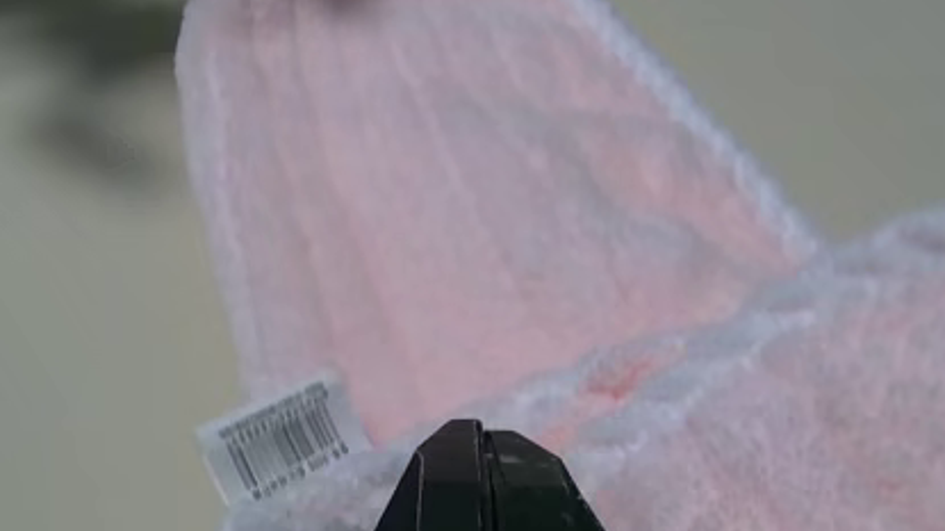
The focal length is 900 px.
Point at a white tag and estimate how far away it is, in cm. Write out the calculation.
Pixel: (267, 447)
Edges: (210, 473), (352, 406)
Span in the image = √((352 - 210)² + (473 - 406)²) = 157 px
Physical span ≈ 2.5 cm
Distance from the camera = focal length × physical span / span in the image = 900 × 2.5 / 157 = 14.3 cm
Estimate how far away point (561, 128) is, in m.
0.20
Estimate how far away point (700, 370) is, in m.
0.14
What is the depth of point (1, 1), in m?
0.34
